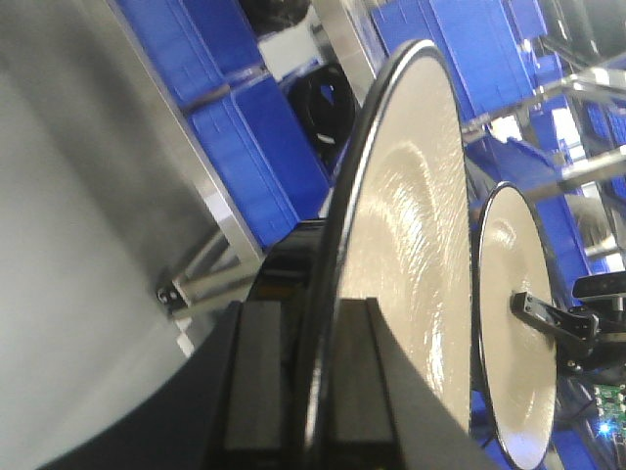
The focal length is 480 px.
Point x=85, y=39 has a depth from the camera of 1.57 m.
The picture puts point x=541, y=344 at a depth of 0.45 m.
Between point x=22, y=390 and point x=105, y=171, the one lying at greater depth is point x=105, y=171.
